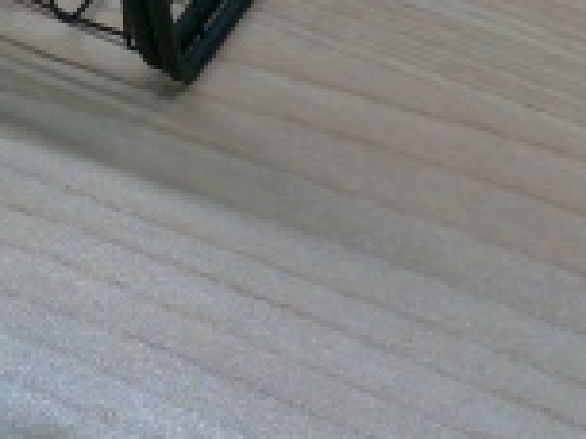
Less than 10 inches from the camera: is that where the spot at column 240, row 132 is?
yes

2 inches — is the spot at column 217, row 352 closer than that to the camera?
no

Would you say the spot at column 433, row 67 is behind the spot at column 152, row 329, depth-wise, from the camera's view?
yes

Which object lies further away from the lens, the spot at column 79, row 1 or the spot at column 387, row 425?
the spot at column 79, row 1

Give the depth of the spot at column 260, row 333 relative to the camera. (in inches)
roughly 4.2 inches

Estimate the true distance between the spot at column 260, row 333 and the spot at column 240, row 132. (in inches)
roughly 1.2 inches

